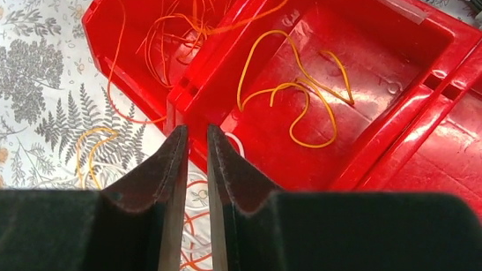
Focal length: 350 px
Prompt: In the photo, is the floral cloth @ (11, 85) further right or further left than the red tray @ (398, 46)?
Response: Left

Prompt: If the robot picked up the red tray @ (398, 46) and carried it to the floral cloth @ (11, 85), would that object end up farther from the camera or closer to it than where it started?
Response: Farther

